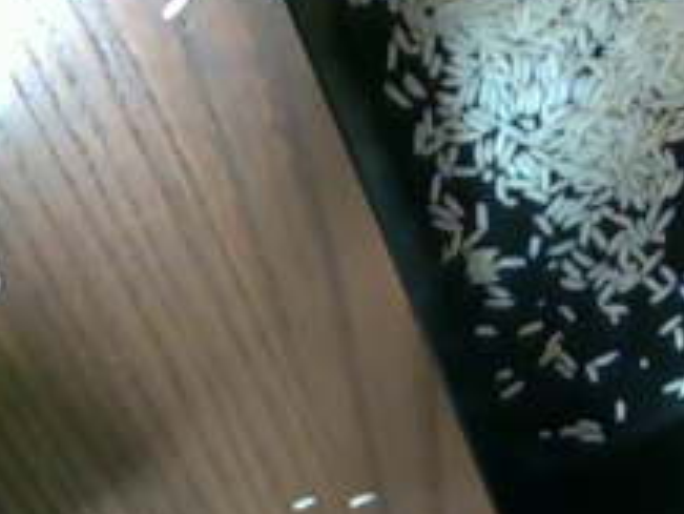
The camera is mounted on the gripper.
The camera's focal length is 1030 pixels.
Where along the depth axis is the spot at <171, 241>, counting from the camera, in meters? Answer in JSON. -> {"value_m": 0.217}
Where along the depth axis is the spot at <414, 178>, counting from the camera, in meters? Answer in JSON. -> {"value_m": 0.212}
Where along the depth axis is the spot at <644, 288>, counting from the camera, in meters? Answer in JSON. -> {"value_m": 0.231}
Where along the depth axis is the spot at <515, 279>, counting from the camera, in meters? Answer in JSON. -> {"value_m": 0.226}
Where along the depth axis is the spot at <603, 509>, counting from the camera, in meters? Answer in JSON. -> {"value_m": 0.240}
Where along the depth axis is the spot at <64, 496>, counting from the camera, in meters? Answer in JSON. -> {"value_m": 0.245}
